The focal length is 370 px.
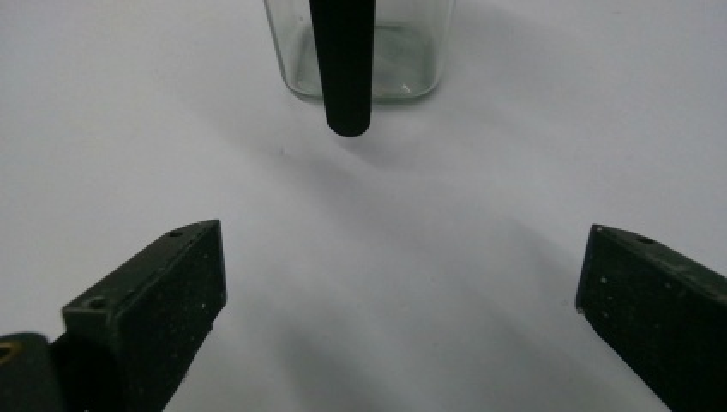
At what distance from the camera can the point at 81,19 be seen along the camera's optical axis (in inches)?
8.24

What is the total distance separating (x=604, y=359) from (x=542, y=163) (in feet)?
0.240

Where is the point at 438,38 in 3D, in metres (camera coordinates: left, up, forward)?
(-0.039, 0.087, 0.193)

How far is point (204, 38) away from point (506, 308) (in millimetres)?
195

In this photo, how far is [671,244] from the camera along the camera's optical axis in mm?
127

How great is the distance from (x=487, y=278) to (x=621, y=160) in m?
0.078

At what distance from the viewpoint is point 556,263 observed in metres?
0.125

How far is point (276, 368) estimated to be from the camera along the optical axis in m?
0.111

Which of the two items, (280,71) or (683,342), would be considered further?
(280,71)

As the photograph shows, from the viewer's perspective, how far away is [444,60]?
0.184 meters

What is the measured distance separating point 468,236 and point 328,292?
53mm

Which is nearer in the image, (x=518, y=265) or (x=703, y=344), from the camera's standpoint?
(x=703, y=344)

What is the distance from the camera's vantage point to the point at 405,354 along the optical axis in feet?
0.366

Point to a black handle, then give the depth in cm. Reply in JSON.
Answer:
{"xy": [340, 64], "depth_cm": 11.2}

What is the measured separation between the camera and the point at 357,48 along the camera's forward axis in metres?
0.109

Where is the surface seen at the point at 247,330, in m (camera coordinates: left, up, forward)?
(0.036, -0.039, 0.117)

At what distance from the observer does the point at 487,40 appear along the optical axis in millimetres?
191

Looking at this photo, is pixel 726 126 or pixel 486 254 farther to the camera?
pixel 726 126
